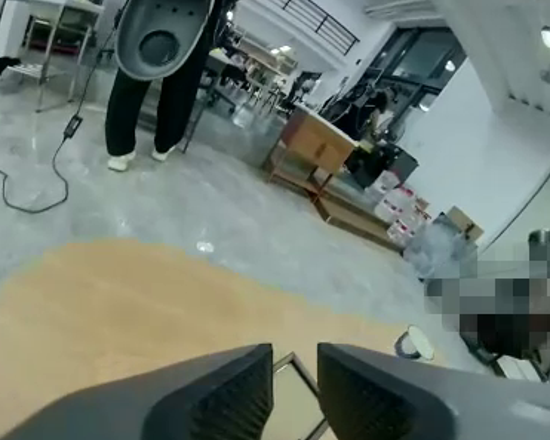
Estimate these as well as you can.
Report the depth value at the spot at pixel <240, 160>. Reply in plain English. 2.25 m from the camera.
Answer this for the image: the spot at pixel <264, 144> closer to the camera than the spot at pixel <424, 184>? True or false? True.
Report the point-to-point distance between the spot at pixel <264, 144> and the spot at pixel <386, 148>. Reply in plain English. It's about 2.12 m.
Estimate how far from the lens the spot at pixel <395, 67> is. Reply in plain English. The spot at pixel <395, 67> sits about 4.81 m away.
